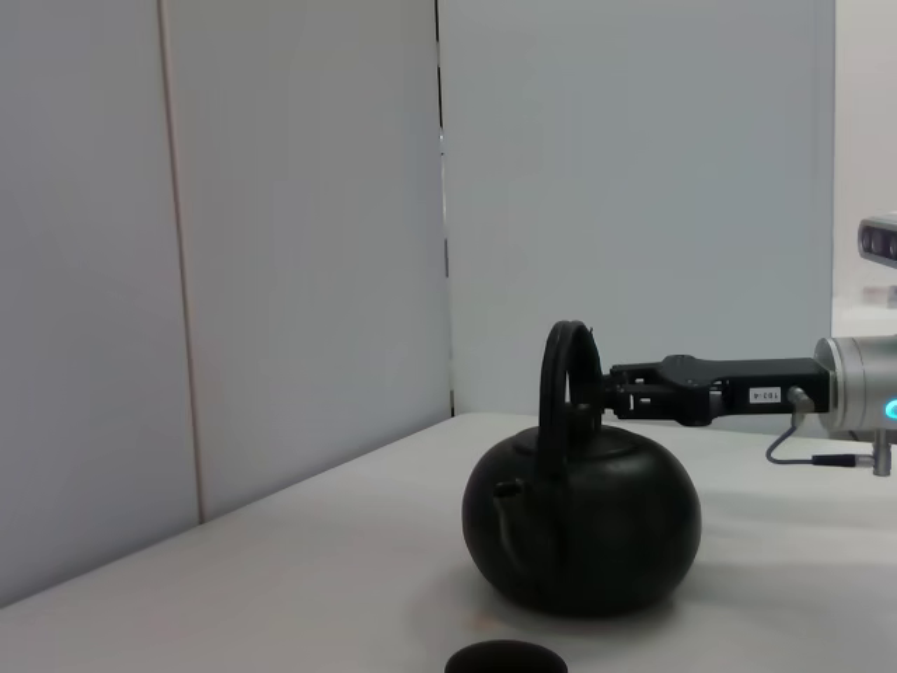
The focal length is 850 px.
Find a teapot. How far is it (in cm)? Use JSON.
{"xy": [580, 512], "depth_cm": 43.2}
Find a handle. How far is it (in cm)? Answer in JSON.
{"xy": [571, 351], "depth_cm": 46.8}
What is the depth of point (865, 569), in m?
0.50
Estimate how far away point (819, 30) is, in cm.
78.1
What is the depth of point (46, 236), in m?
0.53
